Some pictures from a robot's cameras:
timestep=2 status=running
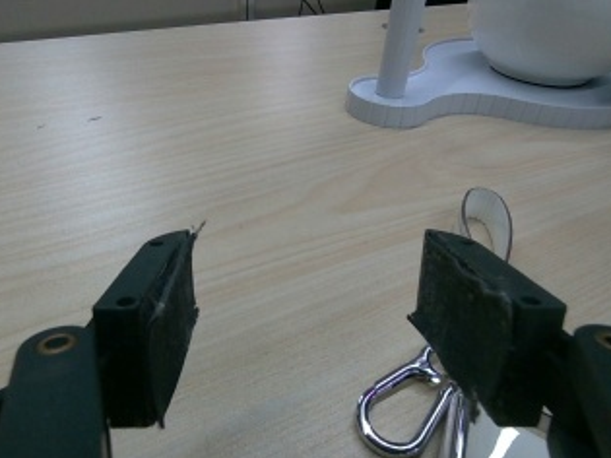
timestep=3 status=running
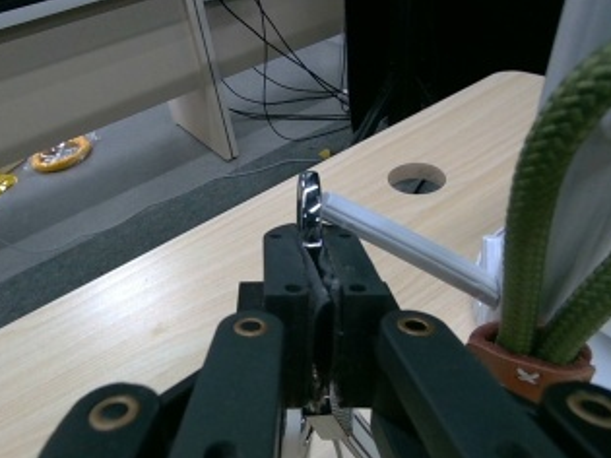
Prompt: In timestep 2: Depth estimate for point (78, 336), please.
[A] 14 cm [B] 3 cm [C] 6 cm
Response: C

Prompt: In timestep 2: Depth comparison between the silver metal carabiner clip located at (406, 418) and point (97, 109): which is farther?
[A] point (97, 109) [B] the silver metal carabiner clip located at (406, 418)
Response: A

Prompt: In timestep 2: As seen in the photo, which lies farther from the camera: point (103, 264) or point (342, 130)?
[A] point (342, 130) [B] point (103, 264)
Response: A

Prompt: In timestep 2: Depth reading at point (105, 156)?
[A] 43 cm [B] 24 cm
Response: B

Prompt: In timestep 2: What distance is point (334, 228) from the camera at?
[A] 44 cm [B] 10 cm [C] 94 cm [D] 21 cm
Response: D

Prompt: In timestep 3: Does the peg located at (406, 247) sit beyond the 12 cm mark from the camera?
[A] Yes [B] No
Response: B

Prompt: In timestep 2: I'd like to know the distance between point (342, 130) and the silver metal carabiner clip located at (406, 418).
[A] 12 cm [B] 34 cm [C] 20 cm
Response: C

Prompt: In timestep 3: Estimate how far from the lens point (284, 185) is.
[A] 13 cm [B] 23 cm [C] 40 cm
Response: C

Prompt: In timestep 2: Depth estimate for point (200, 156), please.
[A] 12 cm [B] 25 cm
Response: B

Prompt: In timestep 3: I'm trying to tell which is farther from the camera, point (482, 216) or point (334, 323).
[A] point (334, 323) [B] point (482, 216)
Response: B

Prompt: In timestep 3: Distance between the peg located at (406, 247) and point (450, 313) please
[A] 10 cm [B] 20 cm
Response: B

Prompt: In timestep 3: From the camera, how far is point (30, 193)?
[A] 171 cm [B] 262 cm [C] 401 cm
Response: A

